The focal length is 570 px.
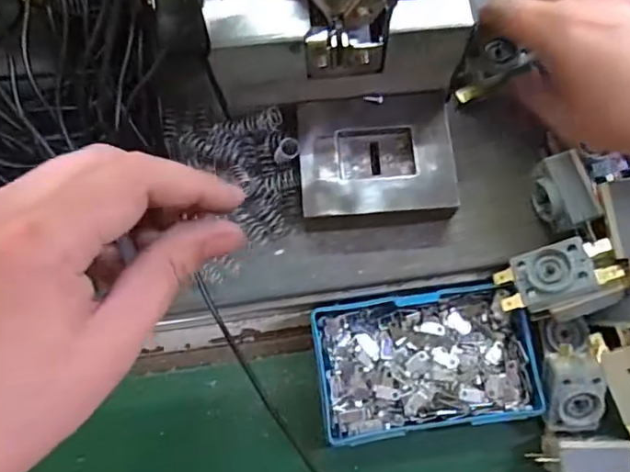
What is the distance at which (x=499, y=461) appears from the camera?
12.60 inches

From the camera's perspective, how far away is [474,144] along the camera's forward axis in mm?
326

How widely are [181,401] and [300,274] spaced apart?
101mm

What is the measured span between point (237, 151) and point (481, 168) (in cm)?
13.9

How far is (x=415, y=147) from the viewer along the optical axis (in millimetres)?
297

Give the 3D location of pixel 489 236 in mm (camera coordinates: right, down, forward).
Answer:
(96, 0, 309)

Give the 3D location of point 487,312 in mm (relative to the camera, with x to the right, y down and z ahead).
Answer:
(96, 43, 313)

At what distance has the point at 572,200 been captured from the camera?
283 millimetres

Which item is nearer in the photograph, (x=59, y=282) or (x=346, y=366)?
(x=59, y=282)

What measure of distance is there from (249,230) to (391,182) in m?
0.080

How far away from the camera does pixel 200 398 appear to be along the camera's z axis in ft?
1.064

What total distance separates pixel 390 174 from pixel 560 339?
0.428 ft

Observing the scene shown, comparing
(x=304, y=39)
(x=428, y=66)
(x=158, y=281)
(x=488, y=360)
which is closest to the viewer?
(x=158, y=281)

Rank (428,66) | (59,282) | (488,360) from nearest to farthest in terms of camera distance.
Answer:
1. (59,282)
2. (428,66)
3. (488,360)

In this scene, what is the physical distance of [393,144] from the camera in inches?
12.05

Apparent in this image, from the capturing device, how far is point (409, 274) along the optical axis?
0.307 meters

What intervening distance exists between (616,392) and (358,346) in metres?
0.138

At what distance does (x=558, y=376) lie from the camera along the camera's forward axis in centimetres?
29.1

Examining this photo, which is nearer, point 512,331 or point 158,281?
point 158,281

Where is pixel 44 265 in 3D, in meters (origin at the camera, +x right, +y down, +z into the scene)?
(-0.076, 0.008, 0.161)

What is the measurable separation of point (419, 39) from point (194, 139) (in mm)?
136

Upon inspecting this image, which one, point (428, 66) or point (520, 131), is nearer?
point (428, 66)

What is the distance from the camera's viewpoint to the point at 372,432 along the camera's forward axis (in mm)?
298
